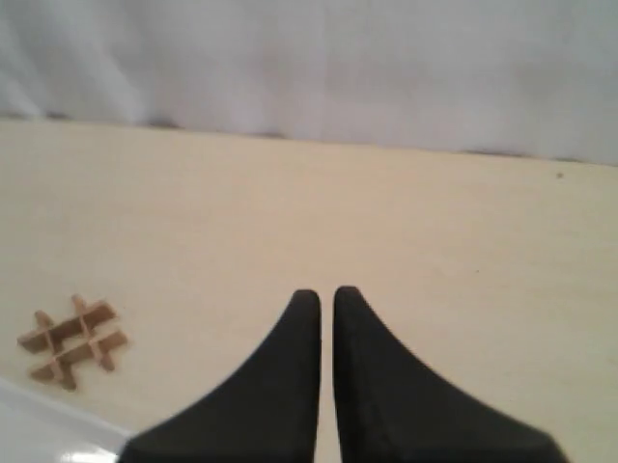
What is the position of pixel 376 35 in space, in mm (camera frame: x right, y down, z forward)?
(65, -168, 453)

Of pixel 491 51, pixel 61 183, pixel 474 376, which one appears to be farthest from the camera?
pixel 61 183

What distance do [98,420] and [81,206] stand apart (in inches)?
9.61

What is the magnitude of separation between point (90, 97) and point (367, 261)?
1.312 ft

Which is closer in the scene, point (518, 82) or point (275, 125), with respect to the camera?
point (518, 82)

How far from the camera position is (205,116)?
584 mm

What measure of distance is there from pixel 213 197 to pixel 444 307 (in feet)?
0.883

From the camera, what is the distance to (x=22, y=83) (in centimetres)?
59.2

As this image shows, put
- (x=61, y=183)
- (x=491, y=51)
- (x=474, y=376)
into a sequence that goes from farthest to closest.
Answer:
(x=61, y=183) → (x=491, y=51) → (x=474, y=376)

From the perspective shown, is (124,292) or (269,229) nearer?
(124,292)

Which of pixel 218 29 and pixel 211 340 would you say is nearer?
pixel 211 340

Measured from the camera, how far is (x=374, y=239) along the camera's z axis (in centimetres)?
48.1

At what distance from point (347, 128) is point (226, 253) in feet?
0.672

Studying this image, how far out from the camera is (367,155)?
22.06 inches

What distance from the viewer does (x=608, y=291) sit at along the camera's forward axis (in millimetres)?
432

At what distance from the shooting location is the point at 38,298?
1.499 ft

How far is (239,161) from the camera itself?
566mm

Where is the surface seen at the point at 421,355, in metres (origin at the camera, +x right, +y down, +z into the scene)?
(0.096, 0.121, 0.403)

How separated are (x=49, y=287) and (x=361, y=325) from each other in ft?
1.493

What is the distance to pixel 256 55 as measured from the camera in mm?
496

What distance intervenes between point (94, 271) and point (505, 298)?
0.392 meters

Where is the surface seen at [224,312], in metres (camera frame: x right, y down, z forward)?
(-0.077, 0.092, 0.438)

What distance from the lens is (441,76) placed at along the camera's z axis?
479 mm
